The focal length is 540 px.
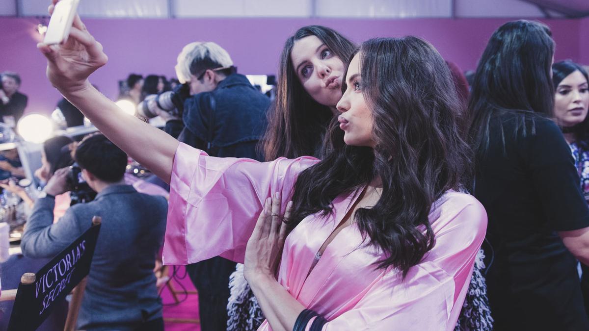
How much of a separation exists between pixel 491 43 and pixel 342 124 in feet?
2.70

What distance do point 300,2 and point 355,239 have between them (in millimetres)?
10046

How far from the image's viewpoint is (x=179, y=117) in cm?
239

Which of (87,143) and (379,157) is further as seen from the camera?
(87,143)

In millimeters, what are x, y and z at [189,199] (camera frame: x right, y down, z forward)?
(-217, 70, 1114)

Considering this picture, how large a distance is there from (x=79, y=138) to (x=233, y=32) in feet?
23.0

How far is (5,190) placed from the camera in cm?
271

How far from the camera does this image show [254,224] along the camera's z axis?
1.19 meters

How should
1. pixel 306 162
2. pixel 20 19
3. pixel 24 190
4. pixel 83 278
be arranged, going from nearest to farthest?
pixel 306 162 → pixel 83 278 → pixel 24 190 → pixel 20 19

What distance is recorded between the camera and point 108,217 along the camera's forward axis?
2.05 meters

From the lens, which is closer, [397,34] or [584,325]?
[584,325]

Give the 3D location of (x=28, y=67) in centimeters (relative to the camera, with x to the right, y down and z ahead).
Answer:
(-458, -168, 933)

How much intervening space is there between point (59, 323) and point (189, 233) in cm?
114

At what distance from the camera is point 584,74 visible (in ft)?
6.97

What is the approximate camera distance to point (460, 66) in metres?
10.2

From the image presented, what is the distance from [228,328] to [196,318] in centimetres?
207

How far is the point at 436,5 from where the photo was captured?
34.8 ft

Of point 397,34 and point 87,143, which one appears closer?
point 87,143

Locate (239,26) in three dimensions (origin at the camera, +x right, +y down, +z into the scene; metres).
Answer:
(-1.02, -2.56, 9.97)

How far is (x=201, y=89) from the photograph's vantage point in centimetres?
237

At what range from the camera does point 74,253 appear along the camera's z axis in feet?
5.44

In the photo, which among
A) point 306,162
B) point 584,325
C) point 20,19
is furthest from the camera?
point 20,19

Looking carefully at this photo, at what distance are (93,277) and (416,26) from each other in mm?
9308
